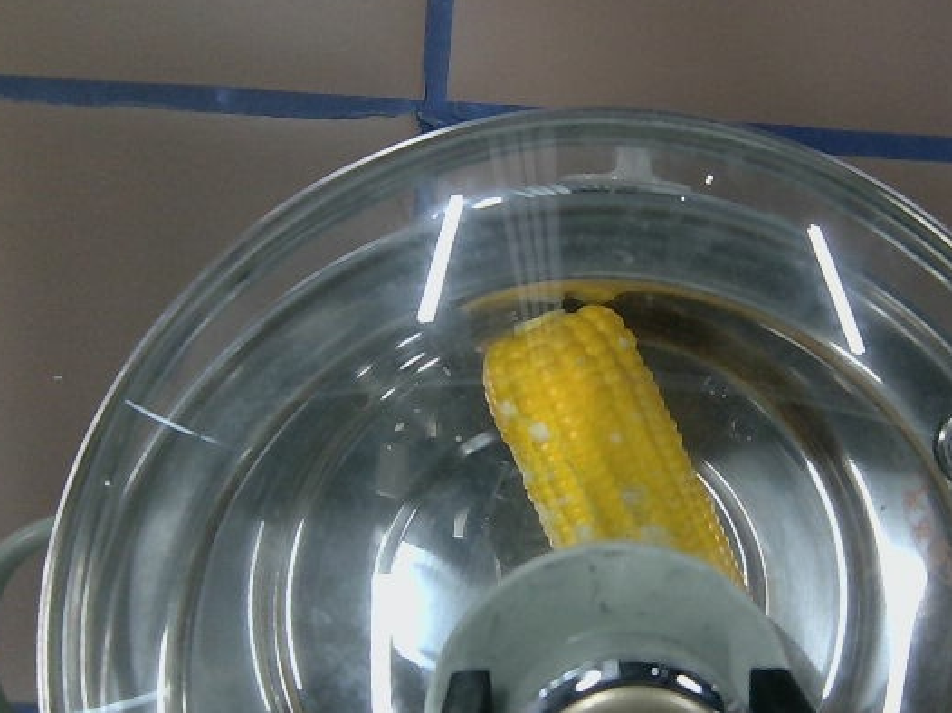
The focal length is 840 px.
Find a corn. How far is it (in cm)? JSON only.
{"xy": [599, 433], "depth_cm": 22.8}
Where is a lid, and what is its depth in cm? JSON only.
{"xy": [248, 523], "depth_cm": 21.1}
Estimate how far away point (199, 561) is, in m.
0.199
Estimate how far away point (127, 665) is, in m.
0.187
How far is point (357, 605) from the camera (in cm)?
25.6
